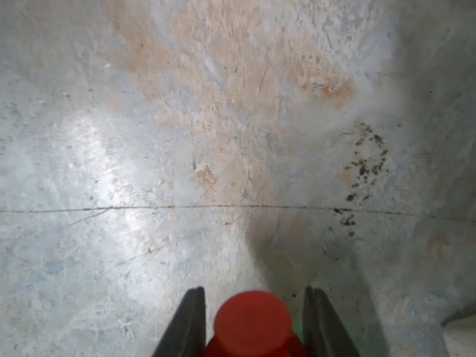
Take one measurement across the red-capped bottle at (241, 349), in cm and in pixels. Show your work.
Physical span ≈ 2.4 cm
Edges: (205, 349), (304, 349)
Span in pixels = 304 - 205 = 99 px
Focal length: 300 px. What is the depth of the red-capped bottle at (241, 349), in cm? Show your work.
Depth = focal length × physical span / span in pixels = 300 × 2.4 / 99 = 7.3 cm
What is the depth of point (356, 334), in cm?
14.0
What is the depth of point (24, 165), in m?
0.119
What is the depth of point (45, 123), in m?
0.117
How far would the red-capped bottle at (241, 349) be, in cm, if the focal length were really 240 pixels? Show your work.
Depth = focal length × physical span / span in pixels = 240 × 2.4 / 99 = 5.8 cm
